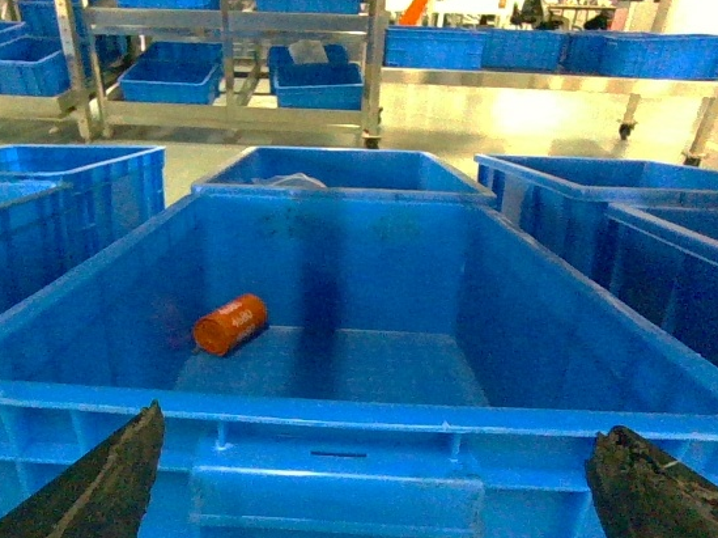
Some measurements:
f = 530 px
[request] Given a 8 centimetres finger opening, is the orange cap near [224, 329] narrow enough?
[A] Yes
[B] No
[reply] [A]
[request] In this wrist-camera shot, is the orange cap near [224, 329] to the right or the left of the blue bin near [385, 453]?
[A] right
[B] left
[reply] [B]
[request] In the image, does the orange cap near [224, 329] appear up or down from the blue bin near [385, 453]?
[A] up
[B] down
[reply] [A]
